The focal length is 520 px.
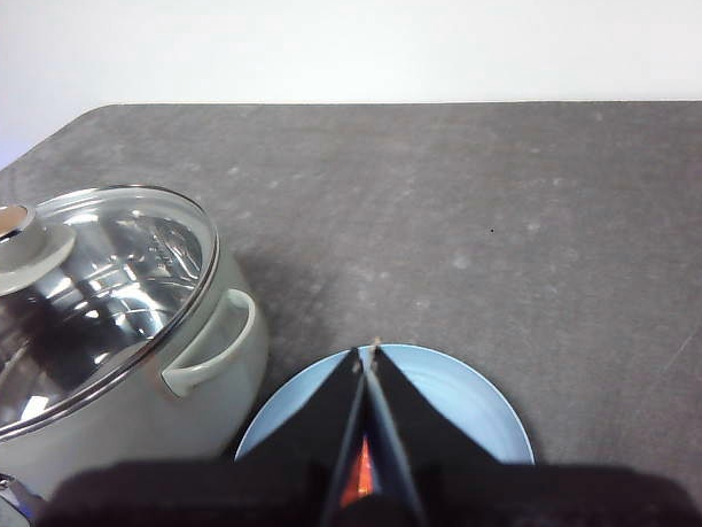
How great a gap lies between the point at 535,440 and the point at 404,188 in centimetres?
34.2

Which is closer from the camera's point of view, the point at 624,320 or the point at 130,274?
the point at 624,320

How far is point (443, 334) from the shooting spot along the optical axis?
444 millimetres

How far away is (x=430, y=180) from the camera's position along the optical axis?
0.62 meters

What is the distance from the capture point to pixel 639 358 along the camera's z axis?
390mm

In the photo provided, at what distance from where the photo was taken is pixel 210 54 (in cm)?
86.4

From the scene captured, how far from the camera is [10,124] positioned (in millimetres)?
1108

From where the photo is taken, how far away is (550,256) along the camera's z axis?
48.8 cm

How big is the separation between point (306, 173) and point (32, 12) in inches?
24.73

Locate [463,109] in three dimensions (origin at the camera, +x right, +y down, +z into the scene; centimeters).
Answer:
(16.3, -22.2, 74.3)

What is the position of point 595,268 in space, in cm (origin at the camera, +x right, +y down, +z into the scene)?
(22.3, 0.4, 46.7)

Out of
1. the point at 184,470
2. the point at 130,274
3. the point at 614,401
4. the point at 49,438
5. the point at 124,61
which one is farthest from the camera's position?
the point at 124,61

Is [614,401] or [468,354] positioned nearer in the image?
[614,401]

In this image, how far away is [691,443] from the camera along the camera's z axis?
1.103ft

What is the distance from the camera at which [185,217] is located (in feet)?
1.38

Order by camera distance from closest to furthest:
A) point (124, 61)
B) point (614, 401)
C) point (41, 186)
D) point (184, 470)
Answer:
point (184, 470) < point (614, 401) < point (41, 186) < point (124, 61)

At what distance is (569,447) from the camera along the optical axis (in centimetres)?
35.1

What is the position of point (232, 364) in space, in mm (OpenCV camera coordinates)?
(-79, 68, 349)

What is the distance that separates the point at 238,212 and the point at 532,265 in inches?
14.06

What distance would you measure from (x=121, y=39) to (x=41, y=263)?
0.71m

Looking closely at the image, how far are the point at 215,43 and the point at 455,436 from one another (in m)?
0.88

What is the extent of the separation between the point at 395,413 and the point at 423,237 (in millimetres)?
461
